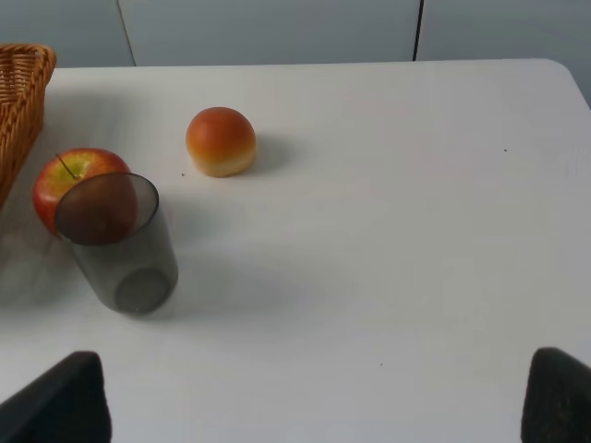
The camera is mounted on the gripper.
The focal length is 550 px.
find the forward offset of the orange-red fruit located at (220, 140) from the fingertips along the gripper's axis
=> Close to 0.403 meters.
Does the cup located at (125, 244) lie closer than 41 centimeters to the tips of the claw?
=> Yes.
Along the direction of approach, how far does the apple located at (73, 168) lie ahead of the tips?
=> The apple located at (73, 168): 0.334 meters.
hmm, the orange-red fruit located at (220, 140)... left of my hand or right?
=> The answer is left.
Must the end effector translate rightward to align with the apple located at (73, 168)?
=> No.
